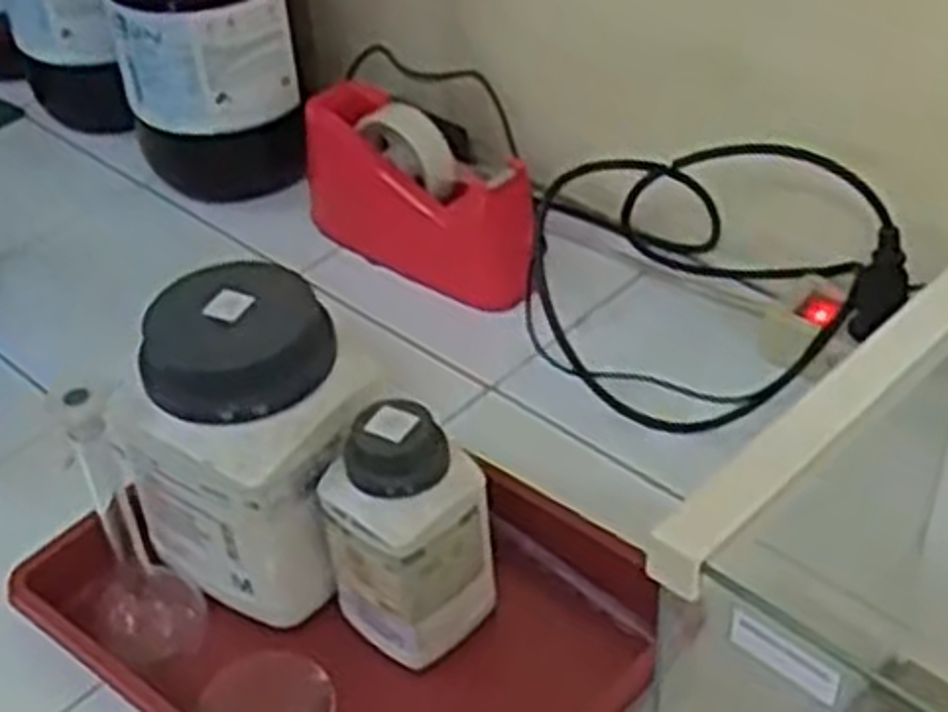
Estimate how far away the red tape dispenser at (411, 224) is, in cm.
98.1
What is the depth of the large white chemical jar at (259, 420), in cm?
72.2
